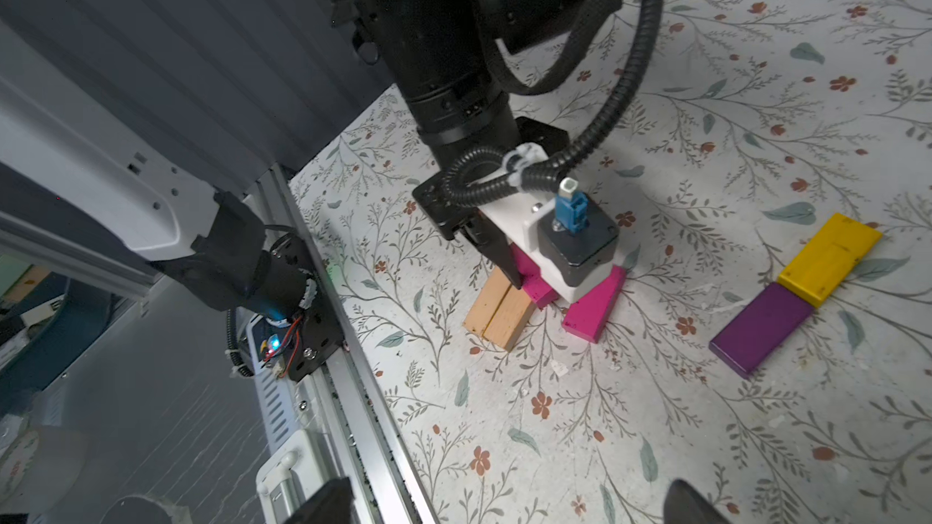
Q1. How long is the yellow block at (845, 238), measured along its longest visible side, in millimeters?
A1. About 64 mm.

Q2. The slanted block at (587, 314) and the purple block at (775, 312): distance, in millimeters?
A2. About 126 mm.

